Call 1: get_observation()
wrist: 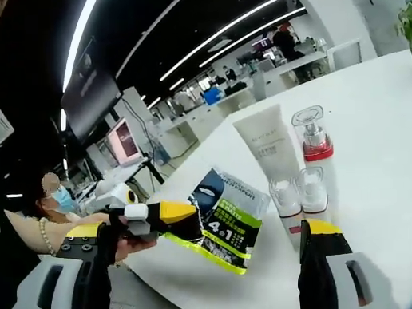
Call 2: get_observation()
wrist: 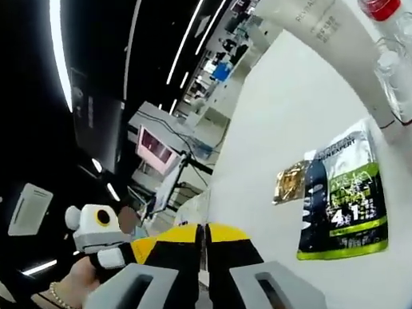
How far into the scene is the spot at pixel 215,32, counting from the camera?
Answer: The camera is 435.7 cm from the spot at pixel 215,32.
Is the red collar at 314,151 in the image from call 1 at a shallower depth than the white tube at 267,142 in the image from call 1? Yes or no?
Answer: yes
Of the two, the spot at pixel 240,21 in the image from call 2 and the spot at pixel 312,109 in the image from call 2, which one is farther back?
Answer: The spot at pixel 240,21 in the image from call 2 is further.
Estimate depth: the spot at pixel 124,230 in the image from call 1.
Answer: Its depth is about 21.9 cm.
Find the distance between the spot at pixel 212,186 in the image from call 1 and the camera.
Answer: That's 25.9 cm.
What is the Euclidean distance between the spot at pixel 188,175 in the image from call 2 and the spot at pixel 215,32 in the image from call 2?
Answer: Roughly 484.8 cm.
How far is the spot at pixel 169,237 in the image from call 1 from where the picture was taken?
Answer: About 20.8 cm.
